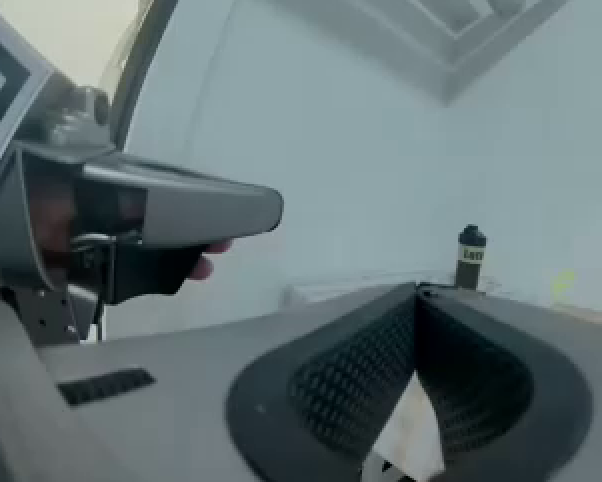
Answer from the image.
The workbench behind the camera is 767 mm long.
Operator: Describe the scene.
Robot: The view looks past a grey gripper with dark, textured pads towards pale walls. Part of another grey device is on the left, with fingertips showing behind it. A dark container with a light label stands in the background on the right.
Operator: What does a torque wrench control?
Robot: How tightly a fastener is turned
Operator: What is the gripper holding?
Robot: Nothing clearly visible
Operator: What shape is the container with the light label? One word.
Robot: Cylindrical
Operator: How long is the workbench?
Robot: 767 mm
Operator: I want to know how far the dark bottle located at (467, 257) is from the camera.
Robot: Depth: 32.0 inches.
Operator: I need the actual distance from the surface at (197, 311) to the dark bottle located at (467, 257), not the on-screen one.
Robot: Estimated: 28.6 inches.
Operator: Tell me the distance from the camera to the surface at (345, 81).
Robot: The surface at (345, 81) sits about 32.7 inches away.
